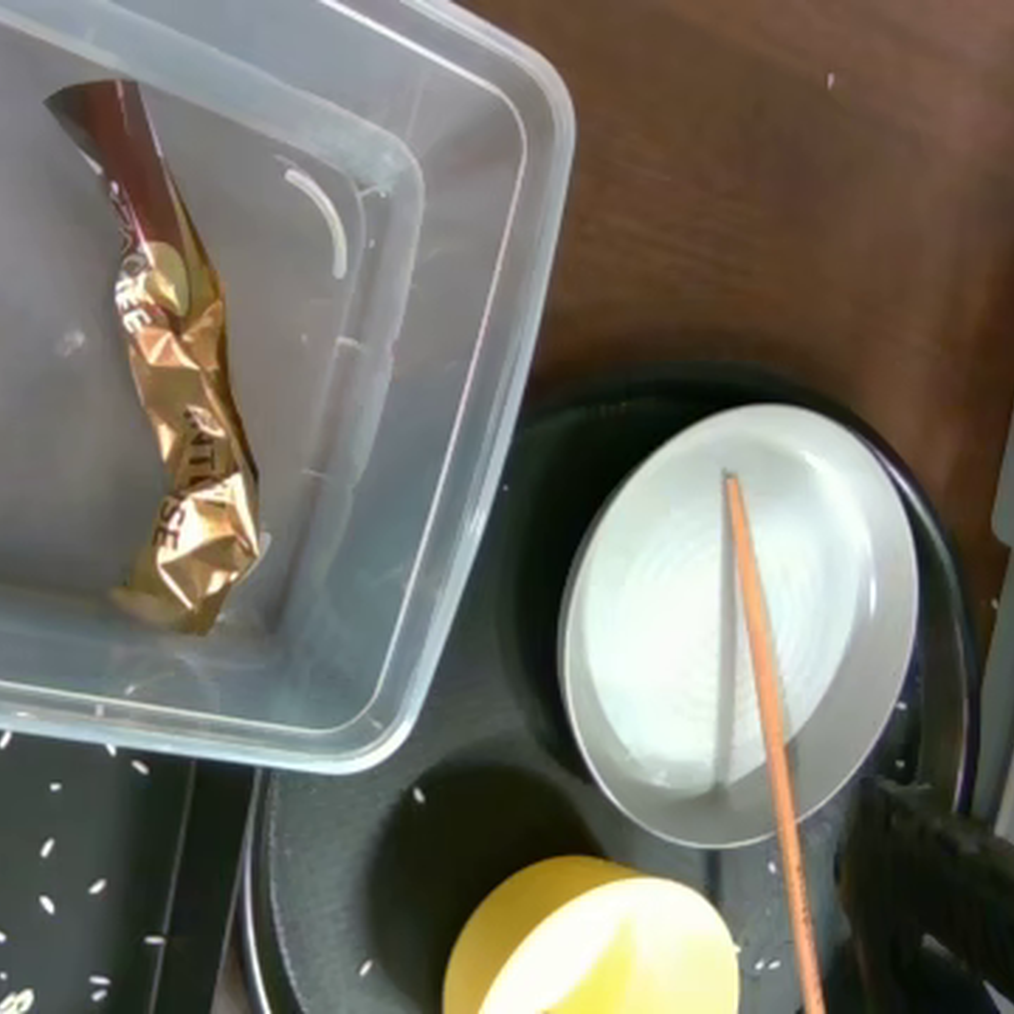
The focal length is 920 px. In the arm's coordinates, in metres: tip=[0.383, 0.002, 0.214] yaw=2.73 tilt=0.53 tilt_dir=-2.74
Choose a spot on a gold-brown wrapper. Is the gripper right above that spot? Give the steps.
Gold-brown wrapper: pixel (204, 550)
Where the gripper would land: (156, 571)
Offset right in the image ≈ 0.014 m
Offset up in the image ≈ 0.006 m
Image right, in the arm's axes = (cos(yaw), sin(yaw)) = (cos(2.73), sin(2.73)) = (-0.916, 0.400)
Image up, in the arm's axes = (-sin(yaw), cos(yaw)) = (-0.400, -0.916)
Move = offset right × image right + offset up × image up = 0.014 × (-0.916, 0.400) + 0.006 × (-0.400, -0.916) = (-0.015, 0.000) m
Target = tip + move = (0.383, 0.002) + (-0.015, 0.000) = (0.368, 0.002) m
Distance to move = √((-0.015)² + 0.000²) = 0.015 m
Lined up (within 0.02 m)? 0.015 < 0.02, so yes
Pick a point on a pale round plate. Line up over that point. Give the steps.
Pale round plate: pixel (660, 688)
Where the gripper would land: (156, 571)
Offset right in the image ≈ 0.209 m
Offset up in the image ≈ -0.064 m
Image right, in the arm's axes = (cos(yaw), sin(yaw)) = (cos(2.73), sin(2.73)) = (-0.916, 0.400)
Image up, in the arm's axes = (-sin(yaw), cos(yaw)) = (-0.400, -0.916)
Move = offset right × image right + offset up × image up = 0.209 × (-0.916, 0.400) + (-0.064) × (-0.400, -0.916) = (-0.166, 0.142) m
Target = tip + move = (0.383, 0.002) + (-0.166, 0.142) = (0.217, 0.144) m
Distance to move = √((-0.166)² + 0.142²) = 0.218 m
Lined up before the move (within 0.02 m)? 0.218 ≥ 0.02, so no
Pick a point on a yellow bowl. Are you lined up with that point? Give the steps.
Yellow bowl: pixel (598, 942)
Where the gripper would land: (156, 571)
Offset right in the image ≈ 0.183 m
Offset up in the image ≈ -0.171 m
Image right, in the arm's axes = (cos(yaw), sin(yaw)) = (cos(2.73), sin(2.73)) = (-0.916, 0.400)
Image up, in the arm's axes = (-sin(yaw), cos(yaw)) = (-0.400, -0.916)
Move = offset right × image right + offset up × image up = 0.183 × (-0.916, 0.400) + (-0.171) × (-0.400, -0.916) = (-0.099, 0.230) m
Target = tip + move = (0.383, 0.002) + (-0.099, 0.230) = (0.284, 0.232) m
Distance to move = √((-0.099)² + 0.230²) = 0.250 m
Lined up (within 0.02 m)? 0.250 ≥ 0.02, so no
